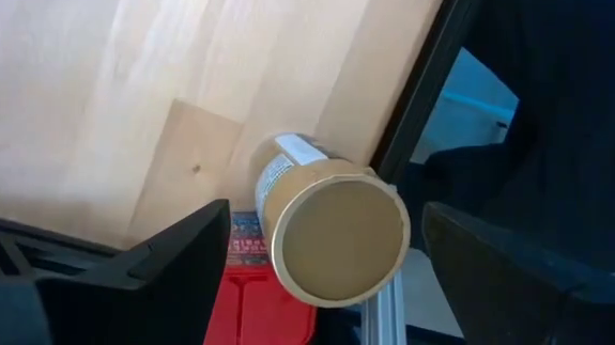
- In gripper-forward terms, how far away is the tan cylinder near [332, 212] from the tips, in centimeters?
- 2.4 cm
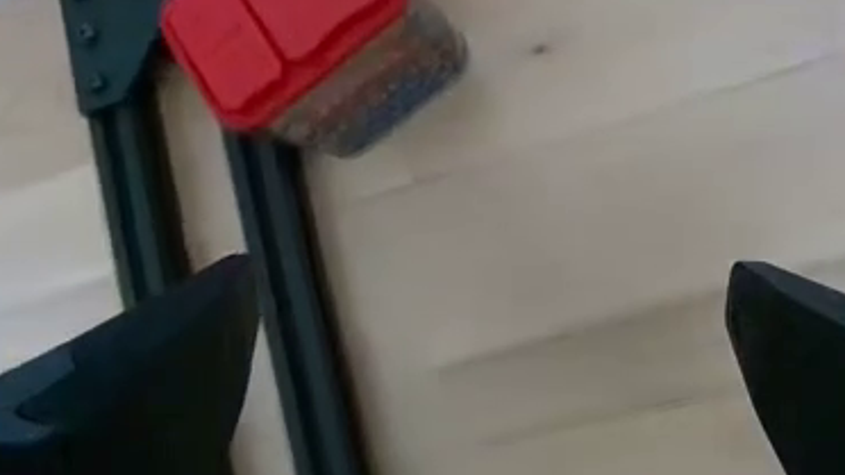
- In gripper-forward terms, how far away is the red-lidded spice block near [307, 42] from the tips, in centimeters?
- 9.6 cm
